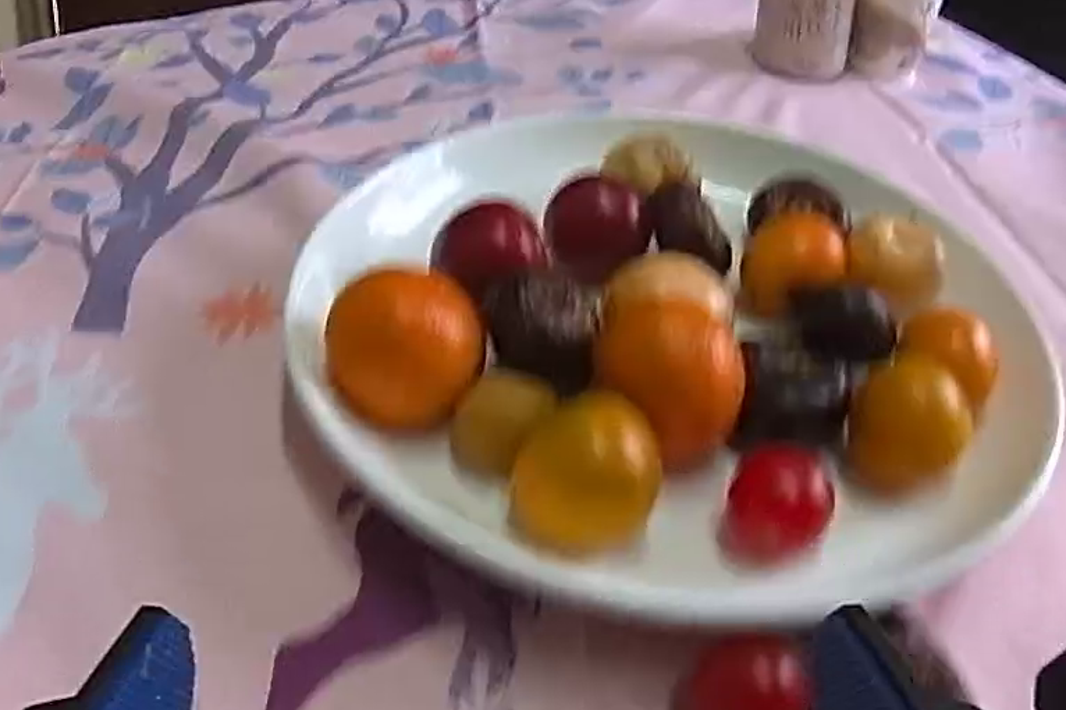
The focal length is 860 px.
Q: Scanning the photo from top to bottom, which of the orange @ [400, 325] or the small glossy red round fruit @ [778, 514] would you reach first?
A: the orange
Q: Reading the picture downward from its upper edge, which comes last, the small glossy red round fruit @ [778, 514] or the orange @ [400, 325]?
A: the small glossy red round fruit
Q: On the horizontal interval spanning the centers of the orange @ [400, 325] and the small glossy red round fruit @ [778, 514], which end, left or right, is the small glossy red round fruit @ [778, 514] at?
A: right
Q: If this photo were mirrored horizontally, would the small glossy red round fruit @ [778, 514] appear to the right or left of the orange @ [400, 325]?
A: left
